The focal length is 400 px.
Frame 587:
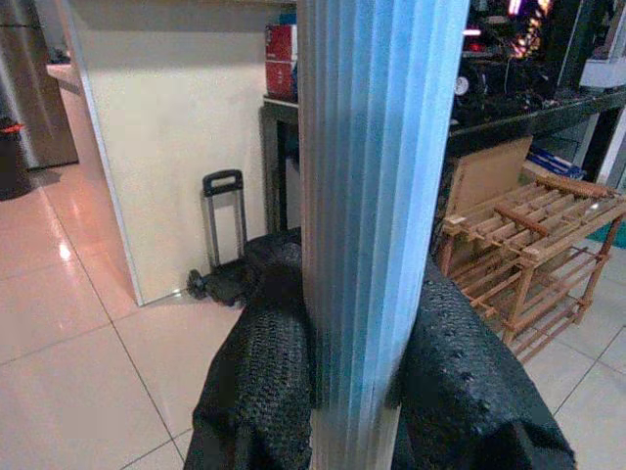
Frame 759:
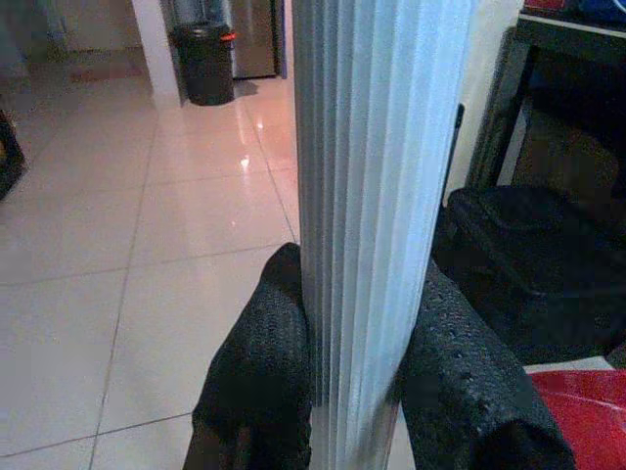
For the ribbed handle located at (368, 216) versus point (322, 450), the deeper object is point (322, 450).
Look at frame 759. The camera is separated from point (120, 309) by 107.6 cm.
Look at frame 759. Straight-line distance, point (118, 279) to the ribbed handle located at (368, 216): 127.0 cm.
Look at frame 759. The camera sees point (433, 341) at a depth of 6.8 cm.
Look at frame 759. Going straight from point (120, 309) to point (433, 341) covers 116.4 cm.
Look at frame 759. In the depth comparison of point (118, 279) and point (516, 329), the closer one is point (516, 329).
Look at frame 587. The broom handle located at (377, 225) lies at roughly 5.9 cm from the camera.
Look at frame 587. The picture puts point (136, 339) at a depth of 123.2 cm.
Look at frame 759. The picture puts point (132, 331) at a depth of 101.8 cm.
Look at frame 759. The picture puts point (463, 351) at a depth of 6.4 cm.
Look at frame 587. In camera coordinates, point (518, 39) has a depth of 133.2 cm.
